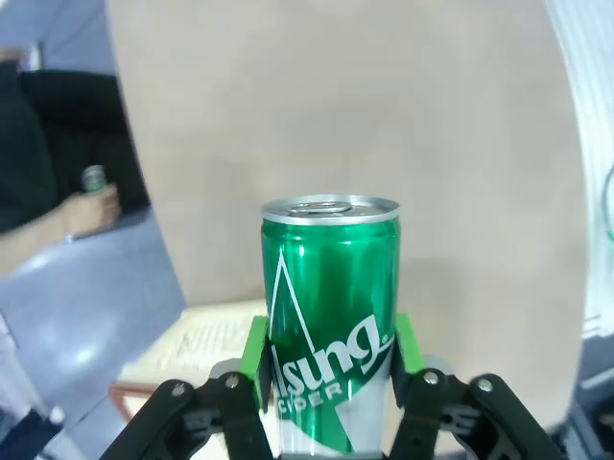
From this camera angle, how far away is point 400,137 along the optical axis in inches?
15.19

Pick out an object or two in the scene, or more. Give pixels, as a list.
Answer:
- small can (92, 178)

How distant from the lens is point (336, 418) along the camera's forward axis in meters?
0.117

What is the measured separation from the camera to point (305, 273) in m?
0.109

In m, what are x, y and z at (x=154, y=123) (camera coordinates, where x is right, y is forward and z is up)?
(-0.208, 0.433, 0.156)

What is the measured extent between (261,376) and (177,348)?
320mm

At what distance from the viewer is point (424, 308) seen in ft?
1.439

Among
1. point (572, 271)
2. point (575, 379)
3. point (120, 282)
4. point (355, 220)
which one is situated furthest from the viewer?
point (120, 282)

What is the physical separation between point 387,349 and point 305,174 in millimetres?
322

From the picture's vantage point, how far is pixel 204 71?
0.402 metres

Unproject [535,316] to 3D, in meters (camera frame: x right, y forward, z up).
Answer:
(0.328, 0.413, -0.115)

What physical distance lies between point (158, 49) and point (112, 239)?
4.341ft

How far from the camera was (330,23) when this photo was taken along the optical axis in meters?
0.362

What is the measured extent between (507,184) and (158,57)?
1.594ft

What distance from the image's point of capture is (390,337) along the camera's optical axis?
122 mm

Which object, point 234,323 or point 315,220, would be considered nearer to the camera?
point 315,220

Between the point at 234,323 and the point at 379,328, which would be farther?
the point at 234,323

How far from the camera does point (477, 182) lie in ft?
1.258
